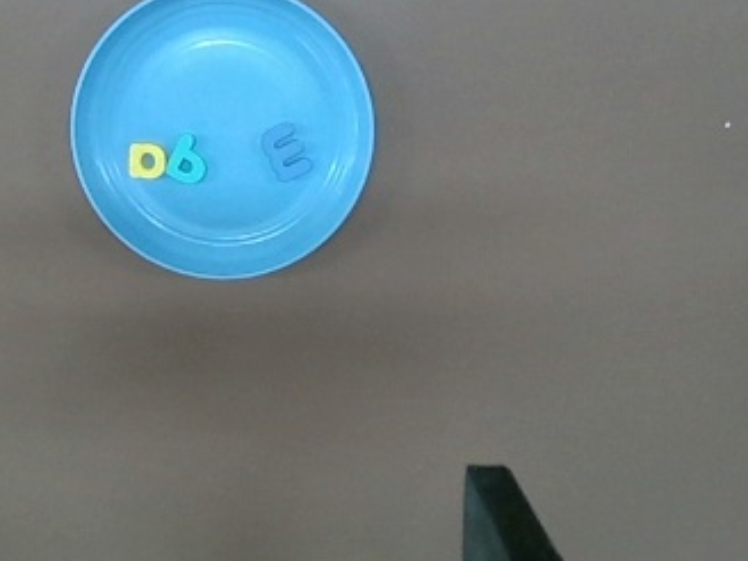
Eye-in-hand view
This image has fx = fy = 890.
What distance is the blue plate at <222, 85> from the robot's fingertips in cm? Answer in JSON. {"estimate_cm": 43.9}
